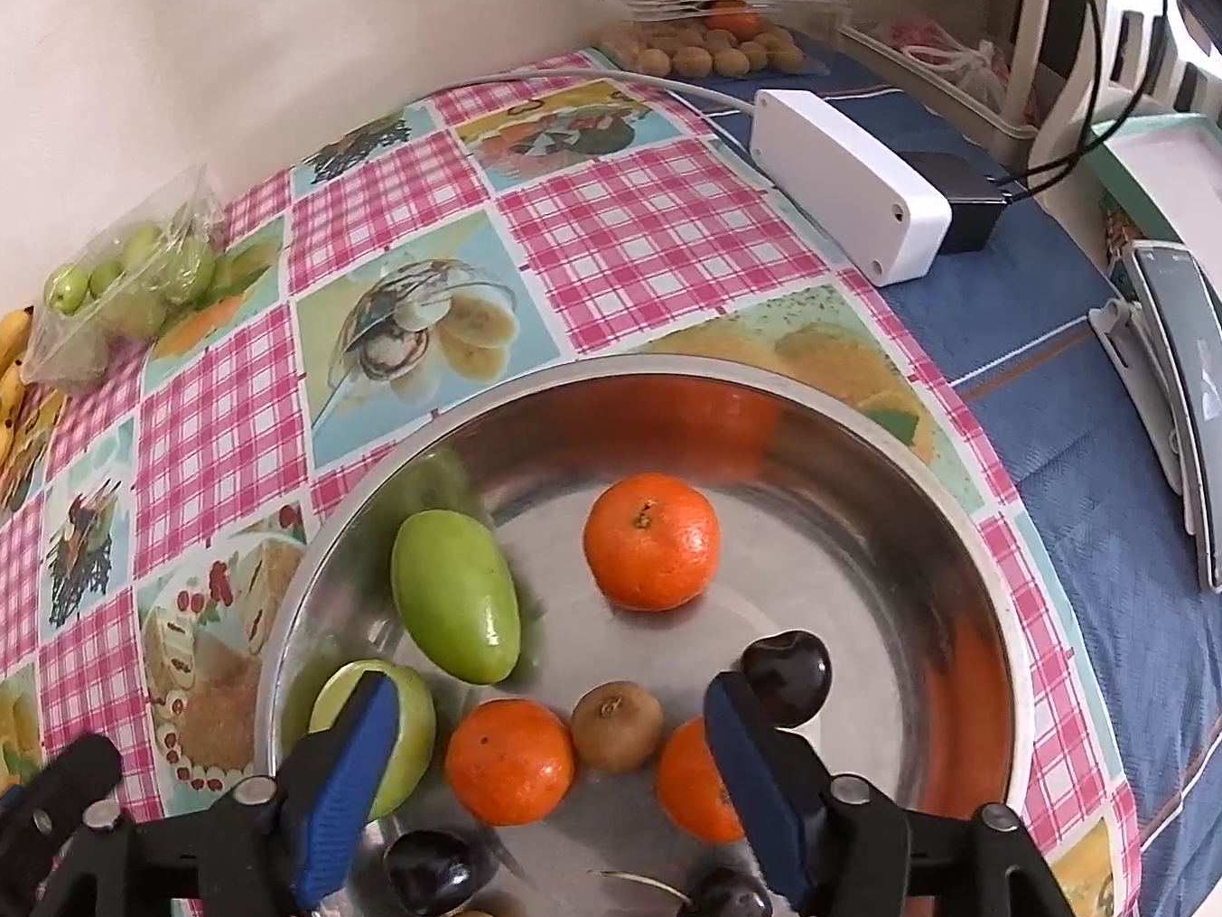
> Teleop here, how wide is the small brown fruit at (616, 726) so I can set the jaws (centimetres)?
2.6 cm
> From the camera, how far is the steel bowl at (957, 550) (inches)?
5.0 in
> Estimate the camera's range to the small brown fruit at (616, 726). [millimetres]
140 mm
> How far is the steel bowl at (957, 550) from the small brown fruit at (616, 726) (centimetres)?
11.1 cm
